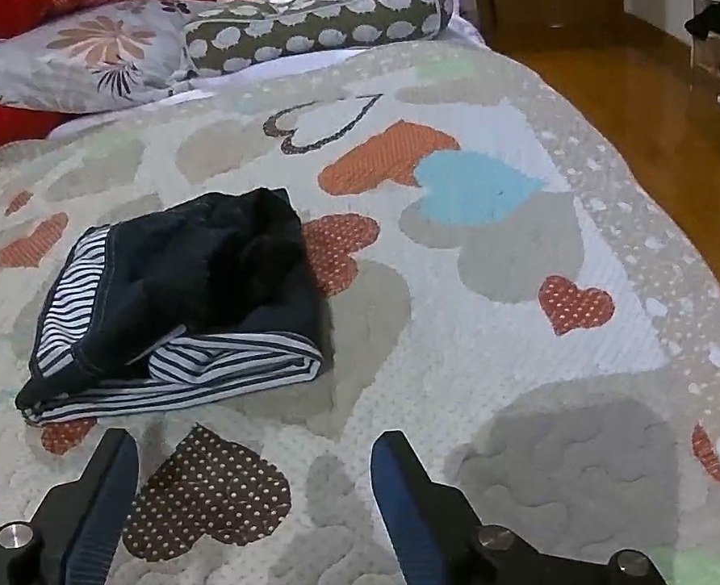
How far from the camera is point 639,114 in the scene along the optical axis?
1595 millimetres

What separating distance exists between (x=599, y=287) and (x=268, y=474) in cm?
20.5

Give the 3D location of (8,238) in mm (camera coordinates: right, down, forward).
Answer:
(-372, -63, 433)

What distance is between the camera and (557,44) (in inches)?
87.49

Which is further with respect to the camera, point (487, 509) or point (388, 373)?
point (388, 373)

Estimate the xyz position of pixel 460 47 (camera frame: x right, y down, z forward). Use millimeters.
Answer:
(147, -321, 594)

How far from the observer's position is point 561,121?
419 millimetres

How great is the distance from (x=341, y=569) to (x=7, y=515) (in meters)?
0.180

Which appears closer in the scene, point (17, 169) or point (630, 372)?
point (630, 372)

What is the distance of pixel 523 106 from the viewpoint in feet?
1.412

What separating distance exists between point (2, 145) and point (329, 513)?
81.1cm

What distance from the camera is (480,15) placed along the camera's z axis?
7.890 ft

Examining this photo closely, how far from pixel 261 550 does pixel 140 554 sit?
5.6 cm

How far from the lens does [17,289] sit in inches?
13.95

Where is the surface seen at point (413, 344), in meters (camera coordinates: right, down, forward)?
(0.028, 0.026, 0.251)

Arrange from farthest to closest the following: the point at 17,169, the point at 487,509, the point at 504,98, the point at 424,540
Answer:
the point at 17,169 → the point at 504,98 → the point at 487,509 → the point at 424,540

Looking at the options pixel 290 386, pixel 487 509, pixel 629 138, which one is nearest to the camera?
pixel 487 509

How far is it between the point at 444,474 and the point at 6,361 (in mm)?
300

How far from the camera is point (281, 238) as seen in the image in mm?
264

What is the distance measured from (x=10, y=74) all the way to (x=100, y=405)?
70.2cm

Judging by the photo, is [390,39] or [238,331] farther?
[390,39]

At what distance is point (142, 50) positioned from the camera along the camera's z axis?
70.2 cm

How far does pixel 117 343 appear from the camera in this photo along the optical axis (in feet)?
0.703
